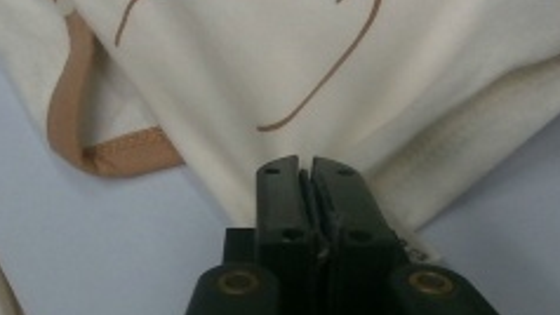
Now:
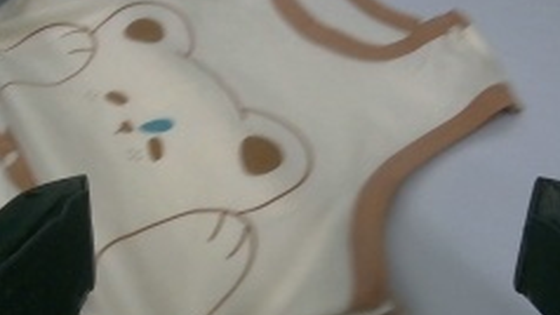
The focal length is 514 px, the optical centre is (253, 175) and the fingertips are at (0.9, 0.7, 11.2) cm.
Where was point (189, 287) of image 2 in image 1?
[282, 49]
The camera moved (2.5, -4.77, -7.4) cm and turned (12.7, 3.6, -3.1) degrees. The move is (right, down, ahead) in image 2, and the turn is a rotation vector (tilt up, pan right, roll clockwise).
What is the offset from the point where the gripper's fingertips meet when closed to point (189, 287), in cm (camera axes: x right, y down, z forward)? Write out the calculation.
Match in image 1: (282, 49)
Lens distortion: small
With the camera's turn undone = (282, 49) rotated by (-12.7, -3.6, 3.1) degrees = (253, 166)
Shift in y = 166 − 287 = -121 px
Pixels from centre = 166 − 175 = -9 px
Depth = (focal length × move down − pixels from centre × move ahead) ÷ shift = (514 × (-4.77) − (-9) × (-7.4)) ÷ (-121) = (-2451.78 − 66.6) ÷ (-121) = -2518.38 ÷ (-121) = 20.8 cm
Right of the camera = (x − centre x) × depth ÷ focal length = (189 − 253) × 20.8 ÷ 514 = -2.6 cm
Down from the camera = (y − centre y) × depth ÷ focal length = (287 − 175) × 20.8 ÷ 514 = 4.5 cm
From the fingertips = (right, down, depth) − fingertips = (-2.6, 4.5, 20.8) − (0.9, 0.7, 11.2) = (-3.5, 3.8, 9.6) cm
Between the fingers? no
